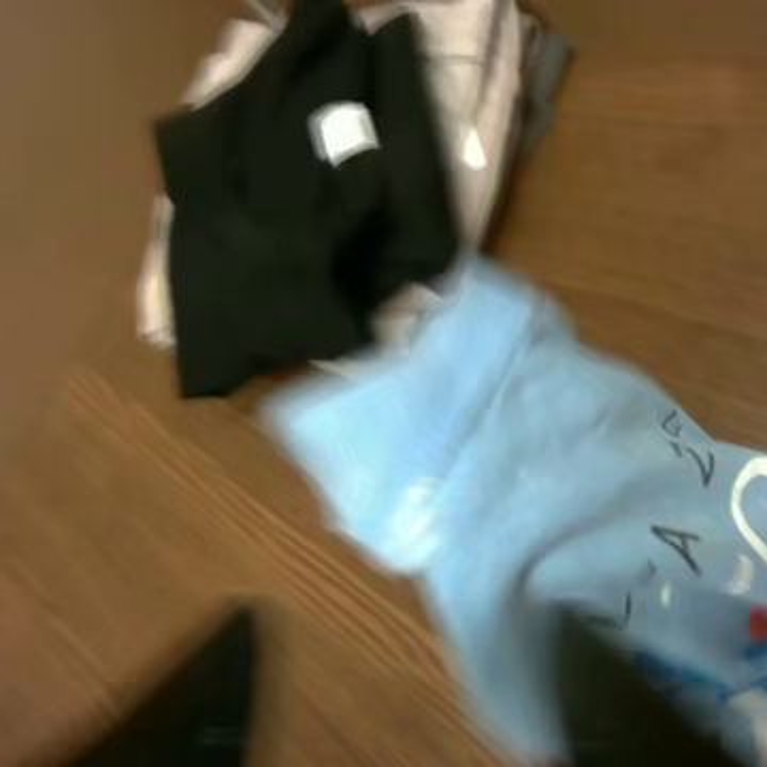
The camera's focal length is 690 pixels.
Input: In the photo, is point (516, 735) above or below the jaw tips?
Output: In the photo, point (516, 735) is below the jaw tips.
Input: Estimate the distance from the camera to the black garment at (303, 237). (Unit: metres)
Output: About 0.387 metres.
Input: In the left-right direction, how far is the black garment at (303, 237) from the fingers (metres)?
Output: Around 0.058 metres to the left.
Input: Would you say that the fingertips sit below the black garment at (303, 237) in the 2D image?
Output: Yes.
